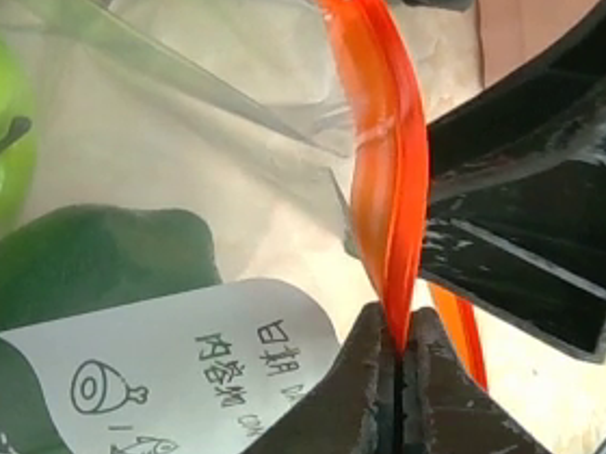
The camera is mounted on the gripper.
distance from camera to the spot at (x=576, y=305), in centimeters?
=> roughly 22.0 cm
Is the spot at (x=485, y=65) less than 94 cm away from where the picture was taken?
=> yep
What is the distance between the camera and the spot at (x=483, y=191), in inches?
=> roughly 8.6 in
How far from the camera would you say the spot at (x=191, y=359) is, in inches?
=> roughly 7.0 in
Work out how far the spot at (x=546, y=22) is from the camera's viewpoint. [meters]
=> roughly 0.480 m
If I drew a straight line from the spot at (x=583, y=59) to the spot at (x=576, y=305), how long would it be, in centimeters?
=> roughly 6.8 cm
